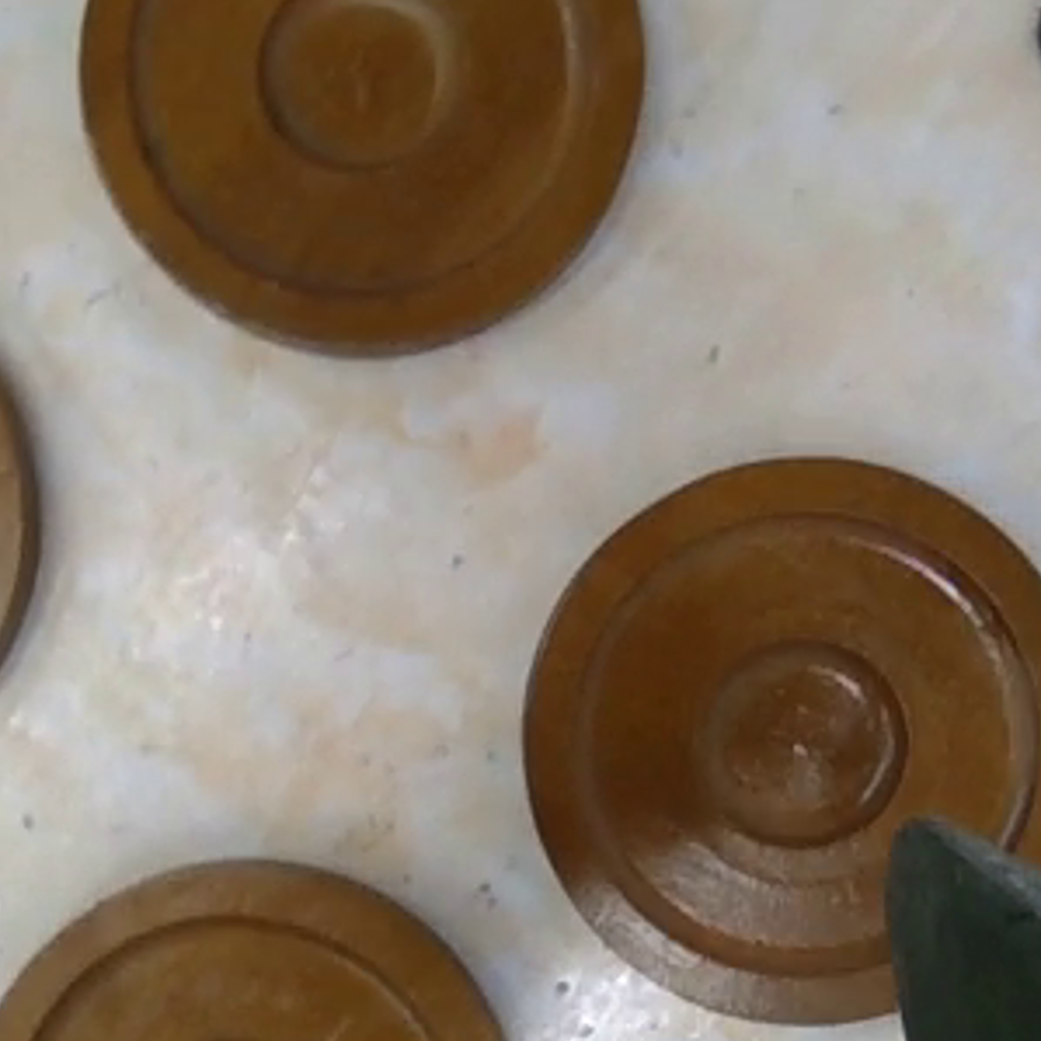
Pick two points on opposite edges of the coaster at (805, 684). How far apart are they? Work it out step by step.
Physical size ≈ 10.8 cm
Opposite edges: (586, 913), (1015, 547)
Size in the image = √((1015 − 586)² + (913 − 547)²) = 564 px
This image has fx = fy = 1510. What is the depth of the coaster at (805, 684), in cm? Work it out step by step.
Distance = focal length × physical size ÷ size in the image = 1510 × 10.8 ÷ 564 = 28.9 cm
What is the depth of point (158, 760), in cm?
30.3
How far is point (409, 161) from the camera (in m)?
0.29
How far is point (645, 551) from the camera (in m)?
0.29
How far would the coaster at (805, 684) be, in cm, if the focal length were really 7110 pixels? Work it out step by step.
Distance = focal length × physical size ÷ size in the image = 7110 × 10.8 ÷ 564 = 136.1 cm
